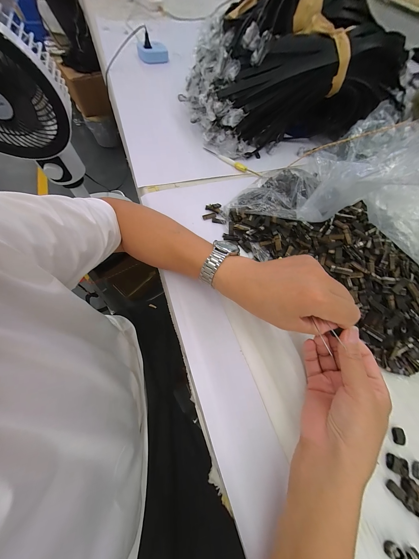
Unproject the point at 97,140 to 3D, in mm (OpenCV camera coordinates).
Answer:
(-904, -1123, 1593)

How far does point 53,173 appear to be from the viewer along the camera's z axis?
1.586 ft

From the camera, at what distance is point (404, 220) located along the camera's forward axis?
0.265 m

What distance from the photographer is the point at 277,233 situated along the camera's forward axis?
0.367 metres

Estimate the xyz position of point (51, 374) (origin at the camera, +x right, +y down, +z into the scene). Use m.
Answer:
(-0.154, 0.092, 0.192)

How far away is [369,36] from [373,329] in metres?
0.569

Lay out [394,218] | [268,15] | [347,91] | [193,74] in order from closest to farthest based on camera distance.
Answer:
[394,218], [268,15], [347,91], [193,74]

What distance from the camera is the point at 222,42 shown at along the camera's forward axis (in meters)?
0.427

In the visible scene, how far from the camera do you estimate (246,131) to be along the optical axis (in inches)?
19.06

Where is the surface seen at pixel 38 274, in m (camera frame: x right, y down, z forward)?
(-0.173, -0.005, 0.200)

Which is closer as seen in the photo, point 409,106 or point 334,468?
point 334,468

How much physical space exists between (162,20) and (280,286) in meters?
1.538

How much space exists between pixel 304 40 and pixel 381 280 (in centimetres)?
51.7

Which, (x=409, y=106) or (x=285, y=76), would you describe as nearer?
(x=285, y=76)

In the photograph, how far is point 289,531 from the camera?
0.180 m

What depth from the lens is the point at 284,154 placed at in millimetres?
528

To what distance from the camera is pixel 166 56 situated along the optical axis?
0.692 metres

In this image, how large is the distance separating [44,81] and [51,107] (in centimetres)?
3.5

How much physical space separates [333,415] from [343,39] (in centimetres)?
66.3

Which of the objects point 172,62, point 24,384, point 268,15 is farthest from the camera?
point 172,62

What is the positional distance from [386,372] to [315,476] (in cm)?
19.5

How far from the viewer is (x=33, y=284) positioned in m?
0.193
